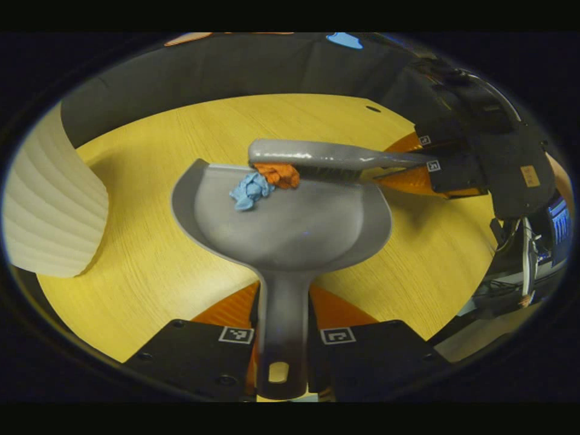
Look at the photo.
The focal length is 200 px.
Q: How far from the camera would you say the spot at pixel (354, 317) is in cm?
A: 9.0 centimeters.
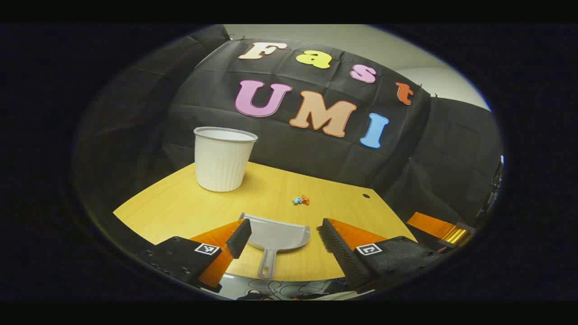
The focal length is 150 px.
Q: How far from the camera would you say the spot at pixel (361, 126) is in cm?
A: 66.2 centimeters.
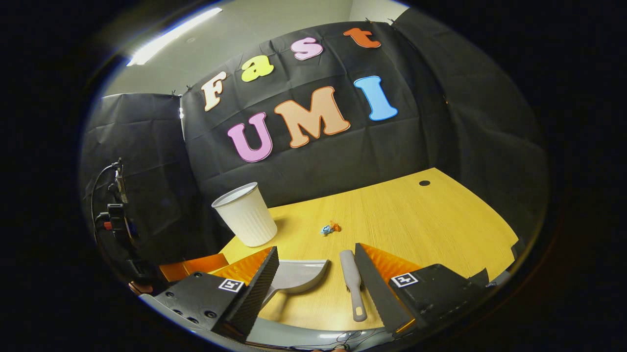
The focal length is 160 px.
Q: How far from the camera would you say the spot at pixel (229, 164) is in cm?
A: 106.2 centimeters.
